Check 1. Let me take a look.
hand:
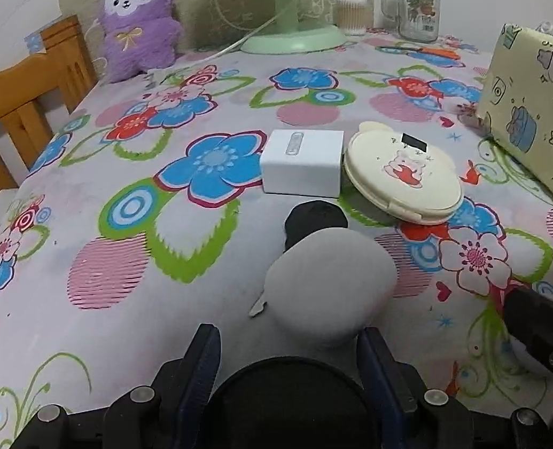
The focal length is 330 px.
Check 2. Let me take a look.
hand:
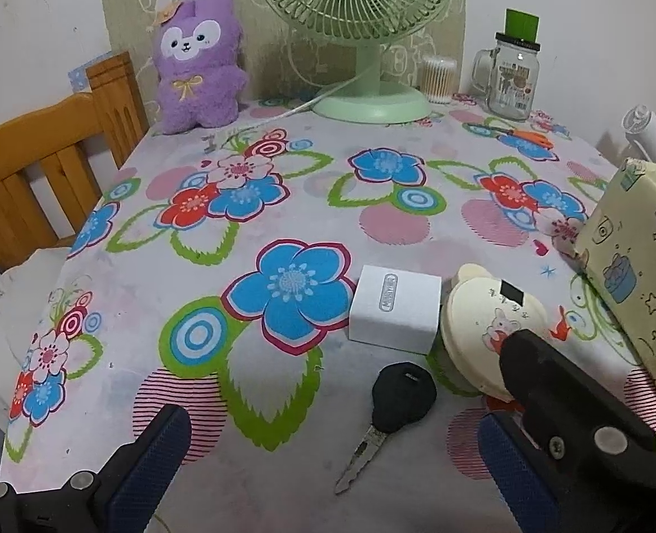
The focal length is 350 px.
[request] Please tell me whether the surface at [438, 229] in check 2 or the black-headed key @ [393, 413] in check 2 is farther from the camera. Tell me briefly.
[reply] The farther one is the surface at [438, 229] in check 2.
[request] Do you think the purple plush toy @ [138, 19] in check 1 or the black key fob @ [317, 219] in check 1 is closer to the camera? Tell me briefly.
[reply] The black key fob is in front.
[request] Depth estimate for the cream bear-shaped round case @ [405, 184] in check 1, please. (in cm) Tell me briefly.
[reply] Estimated at 16.2 cm.
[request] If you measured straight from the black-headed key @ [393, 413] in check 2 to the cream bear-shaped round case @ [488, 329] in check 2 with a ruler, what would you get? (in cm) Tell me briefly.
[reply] My estimate is 6.6 cm.
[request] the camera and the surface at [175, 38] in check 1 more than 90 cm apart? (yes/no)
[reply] no
